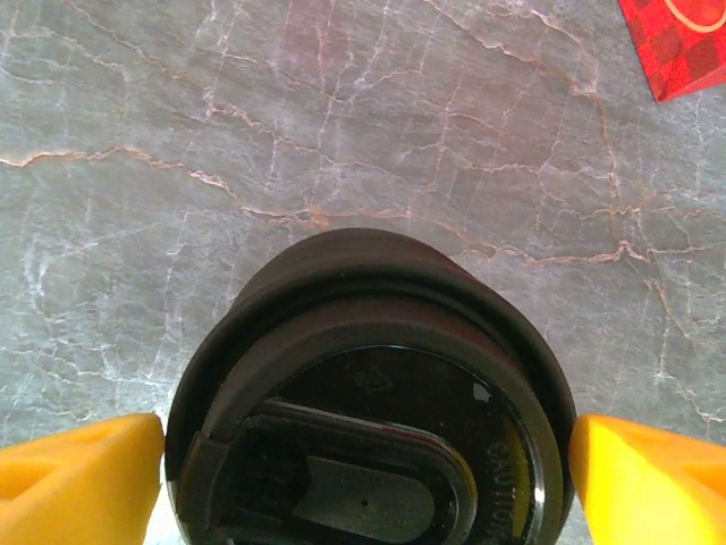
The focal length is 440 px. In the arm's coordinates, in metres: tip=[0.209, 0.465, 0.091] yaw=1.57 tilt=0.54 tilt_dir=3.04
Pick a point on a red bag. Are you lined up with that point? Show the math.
Red bag: at (678, 34)
Where the gripper would land: (369, 435)
Gap right in the picture ≈ 0.119 m
Gap up in the picture ≈ 0.129 m
Picture right, in the arm's axes = (cos(yaw), sin(yaw)) = (cos(1.57), sin(1.57)) = (0.001, 1.000)
Picture up, in the arm's axes = (-sin(yaw), cos(yaw)) = (-1.000, 0.001)
Move = gap right · picture right + gap up · picture up = 0.119 · (0.001, 1.000) + 0.129 · (-1.000, 0.001) = (-0.129, 0.119) m
New position = tip + move = (0.209, 0.465) + (-0.129, 0.119) = (0.080, 0.584) m
Distance to move = √((-0.129)² + 0.119²) = 0.176 m
Lined up (within 0.02 m)? 0.176 ≥ 0.02, so no
